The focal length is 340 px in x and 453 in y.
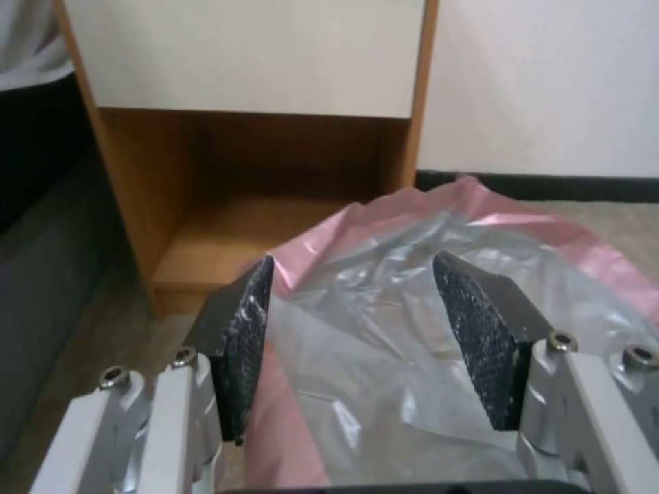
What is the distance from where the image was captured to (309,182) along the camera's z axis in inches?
28.51

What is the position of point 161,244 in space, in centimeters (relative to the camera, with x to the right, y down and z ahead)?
(-27.5, -0.8, 55.3)

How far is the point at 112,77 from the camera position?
37.5cm

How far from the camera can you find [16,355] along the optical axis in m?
0.427

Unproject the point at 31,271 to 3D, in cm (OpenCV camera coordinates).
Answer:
(-40.1, 2.1, 44.8)

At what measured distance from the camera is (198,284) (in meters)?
0.539

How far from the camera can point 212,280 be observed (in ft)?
1.770

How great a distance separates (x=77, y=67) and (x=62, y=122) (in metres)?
0.118

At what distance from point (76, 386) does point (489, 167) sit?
0.844 metres

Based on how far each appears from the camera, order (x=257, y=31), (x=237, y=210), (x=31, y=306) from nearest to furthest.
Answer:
(x=257, y=31), (x=31, y=306), (x=237, y=210)

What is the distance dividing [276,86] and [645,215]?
0.885m

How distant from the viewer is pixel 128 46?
1.178 feet

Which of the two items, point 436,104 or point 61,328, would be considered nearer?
point 61,328

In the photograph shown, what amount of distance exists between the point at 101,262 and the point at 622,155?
3.518 ft

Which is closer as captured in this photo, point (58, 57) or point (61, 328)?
point (58, 57)

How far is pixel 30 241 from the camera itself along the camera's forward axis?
44.9cm

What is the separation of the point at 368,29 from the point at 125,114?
0.331m

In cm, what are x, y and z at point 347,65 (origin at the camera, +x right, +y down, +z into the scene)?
(2.1, -15.0, 36.1)

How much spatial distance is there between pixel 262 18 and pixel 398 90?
0.156m

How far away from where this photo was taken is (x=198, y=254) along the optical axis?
1.882 feet

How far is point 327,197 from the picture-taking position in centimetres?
69.4

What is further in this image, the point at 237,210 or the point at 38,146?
the point at 237,210

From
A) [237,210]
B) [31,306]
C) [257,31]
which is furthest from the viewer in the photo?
[237,210]
